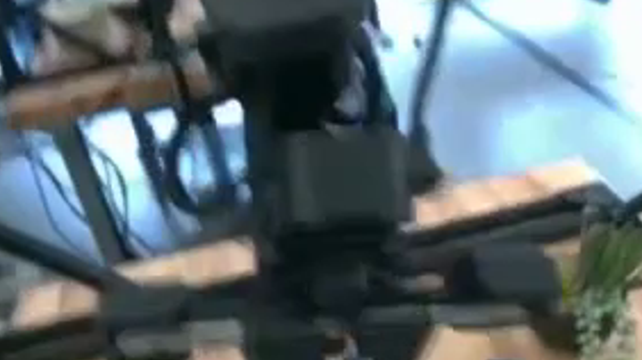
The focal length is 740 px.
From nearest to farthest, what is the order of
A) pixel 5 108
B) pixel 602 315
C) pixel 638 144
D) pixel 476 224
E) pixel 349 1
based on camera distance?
pixel 349 1
pixel 602 315
pixel 476 224
pixel 5 108
pixel 638 144

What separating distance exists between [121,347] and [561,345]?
502 millimetres

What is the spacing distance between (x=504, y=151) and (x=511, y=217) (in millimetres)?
2215

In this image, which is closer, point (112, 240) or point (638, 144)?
point (112, 240)

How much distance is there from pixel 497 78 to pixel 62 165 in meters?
2.497

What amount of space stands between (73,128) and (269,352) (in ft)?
5.257

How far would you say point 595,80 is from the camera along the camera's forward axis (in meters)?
3.496

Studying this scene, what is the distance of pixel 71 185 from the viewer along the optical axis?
74.68 inches

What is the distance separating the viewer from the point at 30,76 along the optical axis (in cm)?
187.0

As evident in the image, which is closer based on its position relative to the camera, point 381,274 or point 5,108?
point 381,274

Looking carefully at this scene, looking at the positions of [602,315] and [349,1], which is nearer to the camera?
[349,1]

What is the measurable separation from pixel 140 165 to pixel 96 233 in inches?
56.17

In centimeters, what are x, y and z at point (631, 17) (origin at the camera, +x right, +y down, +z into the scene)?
(177.0, -92.0, 420.0)

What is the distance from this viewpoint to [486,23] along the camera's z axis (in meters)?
4.625

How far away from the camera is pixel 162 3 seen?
182.0 centimetres

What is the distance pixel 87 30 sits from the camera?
1.965 meters

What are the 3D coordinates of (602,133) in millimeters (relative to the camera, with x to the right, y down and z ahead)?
(1160, -190, 3009)

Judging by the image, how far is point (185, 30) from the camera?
190.3 cm

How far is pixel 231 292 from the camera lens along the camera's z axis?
0.295 meters

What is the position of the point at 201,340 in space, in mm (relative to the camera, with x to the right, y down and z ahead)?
(-46, 63, 288)

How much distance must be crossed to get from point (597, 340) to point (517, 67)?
338.7 centimetres

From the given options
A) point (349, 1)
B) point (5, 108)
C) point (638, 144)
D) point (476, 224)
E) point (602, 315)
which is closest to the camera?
point (349, 1)

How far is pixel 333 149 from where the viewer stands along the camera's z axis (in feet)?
0.829
